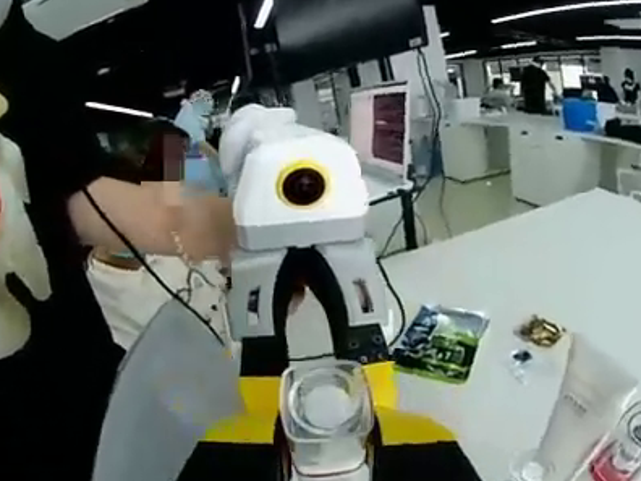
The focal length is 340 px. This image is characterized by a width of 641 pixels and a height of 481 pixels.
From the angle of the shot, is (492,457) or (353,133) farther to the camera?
(353,133)

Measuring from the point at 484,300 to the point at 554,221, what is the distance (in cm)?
42.3

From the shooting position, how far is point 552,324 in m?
0.417

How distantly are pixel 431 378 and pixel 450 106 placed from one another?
3700 mm

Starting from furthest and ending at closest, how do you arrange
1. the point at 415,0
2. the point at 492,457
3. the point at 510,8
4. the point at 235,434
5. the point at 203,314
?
the point at 510,8, the point at 203,314, the point at 415,0, the point at 492,457, the point at 235,434

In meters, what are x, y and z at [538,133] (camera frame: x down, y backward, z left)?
(-0.915, -2.324, -1.794)

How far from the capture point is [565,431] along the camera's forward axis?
0.167 meters

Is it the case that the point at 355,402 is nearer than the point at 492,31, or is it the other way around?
the point at 355,402

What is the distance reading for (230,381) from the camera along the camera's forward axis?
0.416 metres

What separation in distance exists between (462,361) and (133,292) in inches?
27.60

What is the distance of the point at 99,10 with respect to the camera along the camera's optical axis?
1878 millimetres

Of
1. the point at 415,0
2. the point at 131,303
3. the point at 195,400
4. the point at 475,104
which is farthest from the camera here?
the point at 475,104

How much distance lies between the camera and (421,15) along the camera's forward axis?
498mm

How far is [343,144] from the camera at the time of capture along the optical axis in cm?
17.5

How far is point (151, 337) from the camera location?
1.106 ft

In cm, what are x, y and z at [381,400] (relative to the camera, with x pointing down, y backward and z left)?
(7.4, -14.4, -2.8)

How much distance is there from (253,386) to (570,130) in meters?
2.996

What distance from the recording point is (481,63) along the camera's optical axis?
440.4 centimetres

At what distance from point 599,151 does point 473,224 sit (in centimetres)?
128.2

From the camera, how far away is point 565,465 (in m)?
0.164

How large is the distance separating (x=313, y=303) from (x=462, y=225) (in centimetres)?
228.7

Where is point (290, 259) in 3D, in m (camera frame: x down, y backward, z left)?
(0.012, -0.206, 0.018)

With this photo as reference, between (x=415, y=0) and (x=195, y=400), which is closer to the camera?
(x=195, y=400)
